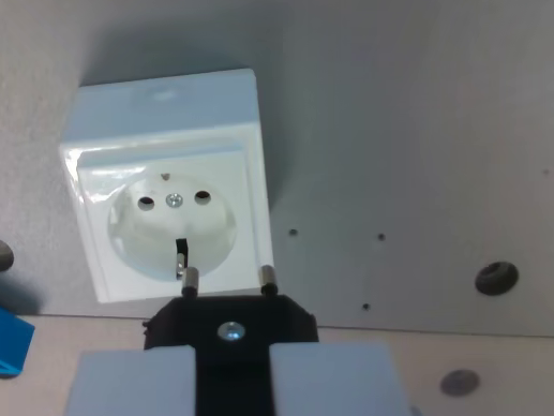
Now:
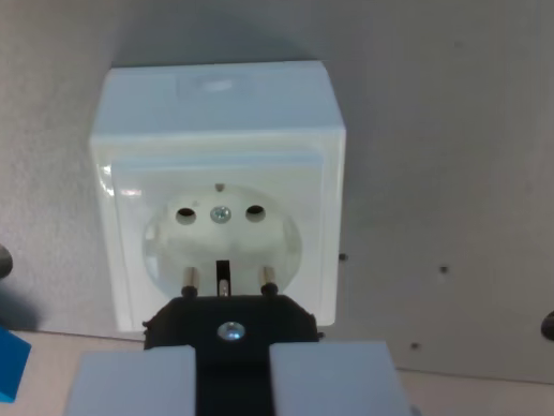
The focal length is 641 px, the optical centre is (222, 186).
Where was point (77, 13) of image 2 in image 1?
[47, 44]
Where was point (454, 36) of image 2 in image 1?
[360, 40]
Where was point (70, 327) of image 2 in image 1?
[67, 309]
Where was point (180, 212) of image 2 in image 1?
[141, 201]
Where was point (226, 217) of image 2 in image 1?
[179, 202]
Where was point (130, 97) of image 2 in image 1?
[92, 110]
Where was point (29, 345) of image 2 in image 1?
[33, 327]
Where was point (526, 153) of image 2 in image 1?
[436, 133]
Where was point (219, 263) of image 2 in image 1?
[178, 241]
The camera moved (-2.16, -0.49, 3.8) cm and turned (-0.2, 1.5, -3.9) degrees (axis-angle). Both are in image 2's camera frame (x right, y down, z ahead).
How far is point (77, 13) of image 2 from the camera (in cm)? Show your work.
In image 1: (47, 44)
Lens distortion: small
Without the rotation = (47, 44) rotated by (0.2, -1.5, 3.9) degrees = (39, 28)
Parallax in x = 39 − 77 = -38 px
Pixels from centre = 39 − 222 = -183 px
Depth = (focal length × move right − pixels from centre × move ahead) ÷ parallax = (641 × (-2.16) − (-183) × 3.8) ÷ (-38) = (-1384.56 − (-695.4)) ÷ (-38) = -689.16 ÷ (-38) = 18.1 cm
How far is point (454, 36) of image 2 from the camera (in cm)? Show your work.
In image 1: (360, 40)
Lens distortion: small
Without the rotation = (360, 40) rotated by (0.2, -1.5, 3.9) degrees = (352, 48)
Parallax in x = 352 − 454 = -102 px
Pixels from centre = 352 − 222 = 130 px
Depth = (focal length × move right − pixels from centre × move ahead) ÷ parallax = (641 × (-2.16) − 130 × 3.8) ÷ (-102) = (-1384.56 − 494) ÷ (-102) = -1878.56 ÷ (-102) = 18.4 cm
